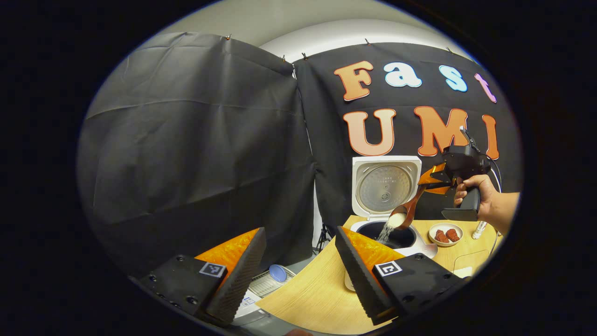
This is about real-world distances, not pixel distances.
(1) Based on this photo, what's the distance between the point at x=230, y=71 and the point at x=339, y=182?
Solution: 102.4 centimeters
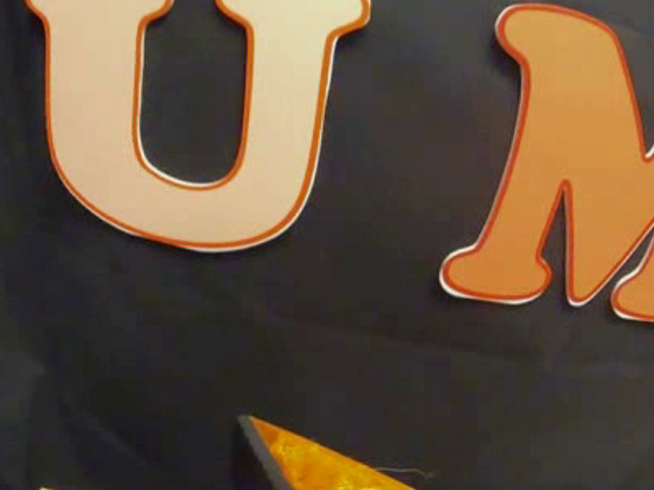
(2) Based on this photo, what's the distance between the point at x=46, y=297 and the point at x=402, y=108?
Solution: 48.3 centimeters
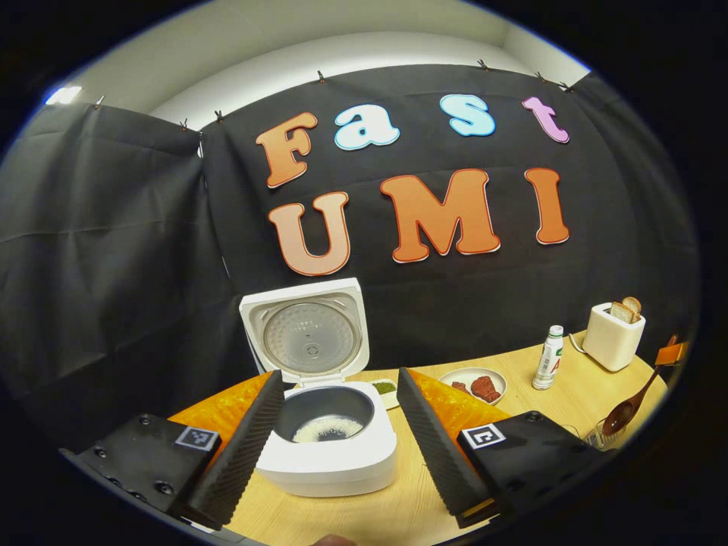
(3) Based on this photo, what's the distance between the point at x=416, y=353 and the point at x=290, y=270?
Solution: 59.6 centimeters
